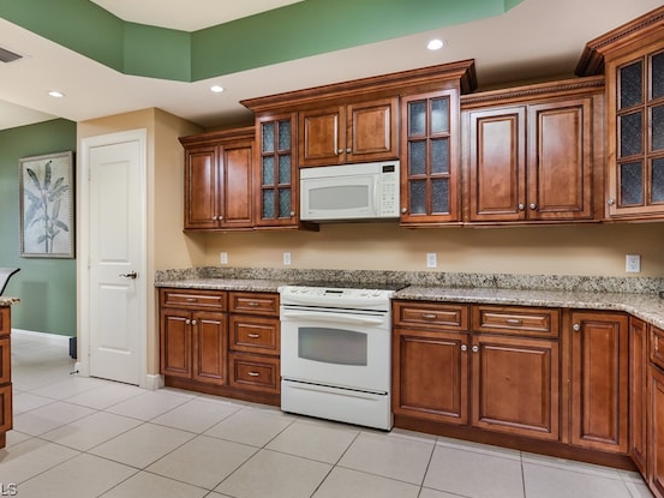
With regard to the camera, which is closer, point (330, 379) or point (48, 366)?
point (330, 379)

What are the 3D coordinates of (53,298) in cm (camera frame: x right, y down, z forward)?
(-334, 59, 470)

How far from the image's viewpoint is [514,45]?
8.12 ft

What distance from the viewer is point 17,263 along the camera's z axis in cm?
494

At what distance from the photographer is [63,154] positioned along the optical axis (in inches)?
175

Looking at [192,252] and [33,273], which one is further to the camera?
[33,273]

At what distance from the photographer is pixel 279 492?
199 cm

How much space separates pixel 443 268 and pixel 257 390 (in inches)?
68.0

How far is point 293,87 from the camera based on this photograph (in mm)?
3062

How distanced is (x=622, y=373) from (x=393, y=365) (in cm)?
123

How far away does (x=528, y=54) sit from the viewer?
2.60 m

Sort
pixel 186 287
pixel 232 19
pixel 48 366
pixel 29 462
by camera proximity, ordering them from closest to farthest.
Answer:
pixel 29 462, pixel 232 19, pixel 186 287, pixel 48 366

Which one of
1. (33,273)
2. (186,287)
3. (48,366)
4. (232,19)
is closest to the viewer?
(232,19)

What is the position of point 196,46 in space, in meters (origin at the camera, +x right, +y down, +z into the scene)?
(-0.99, -1.48, 2.90)

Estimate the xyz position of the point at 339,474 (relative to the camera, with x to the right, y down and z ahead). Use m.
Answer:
(0.04, 1.21, 2.16)

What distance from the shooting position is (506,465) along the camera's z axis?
7.48 feet

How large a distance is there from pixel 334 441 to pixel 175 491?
968 millimetres

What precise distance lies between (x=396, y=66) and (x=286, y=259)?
6.10 ft

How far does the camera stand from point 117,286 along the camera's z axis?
360 centimetres

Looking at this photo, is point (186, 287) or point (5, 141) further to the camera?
point (5, 141)

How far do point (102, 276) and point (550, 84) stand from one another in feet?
12.8

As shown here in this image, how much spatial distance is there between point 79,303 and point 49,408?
109 centimetres

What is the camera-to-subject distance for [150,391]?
11.1 ft
